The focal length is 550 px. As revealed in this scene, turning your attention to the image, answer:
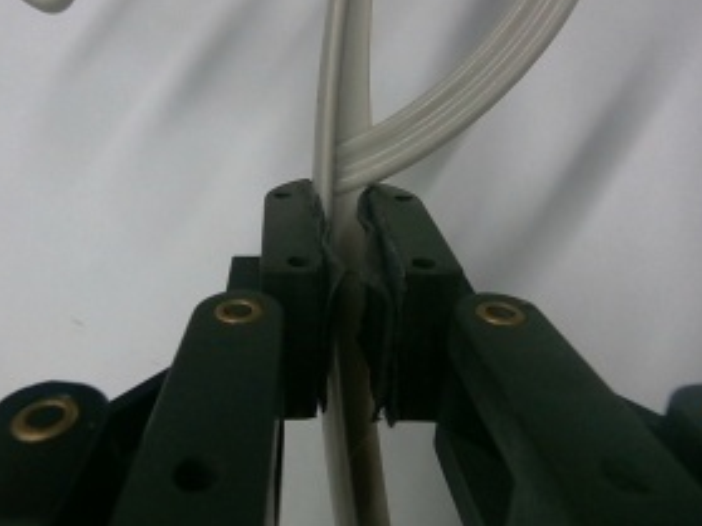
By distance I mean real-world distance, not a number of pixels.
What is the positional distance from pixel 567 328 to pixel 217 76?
4.98 inches

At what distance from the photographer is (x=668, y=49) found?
0.140 meters

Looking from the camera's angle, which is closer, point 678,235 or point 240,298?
point 240,298

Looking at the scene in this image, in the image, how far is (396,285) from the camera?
0.085 metres

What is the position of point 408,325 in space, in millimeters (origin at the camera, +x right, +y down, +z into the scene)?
(8, 9, 82)

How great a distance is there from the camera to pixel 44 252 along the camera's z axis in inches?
6.68

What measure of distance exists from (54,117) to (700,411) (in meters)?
0.202

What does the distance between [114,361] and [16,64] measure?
0.431 feet

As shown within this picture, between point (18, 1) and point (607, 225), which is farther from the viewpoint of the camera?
point (18, 1)

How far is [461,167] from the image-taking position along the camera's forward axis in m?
0.144

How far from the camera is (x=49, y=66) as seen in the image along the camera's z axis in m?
0.194

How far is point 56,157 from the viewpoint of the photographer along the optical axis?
0.591ft

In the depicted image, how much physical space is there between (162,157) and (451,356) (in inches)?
4.95

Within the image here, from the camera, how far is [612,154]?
136 mm

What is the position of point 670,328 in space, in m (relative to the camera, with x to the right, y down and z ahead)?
(0.068, 0.014, 0.122)

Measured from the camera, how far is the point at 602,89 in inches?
5.55

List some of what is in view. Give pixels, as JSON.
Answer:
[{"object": "hanger", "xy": [340, 139]}]

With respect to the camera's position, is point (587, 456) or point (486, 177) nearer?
point (587, 456)
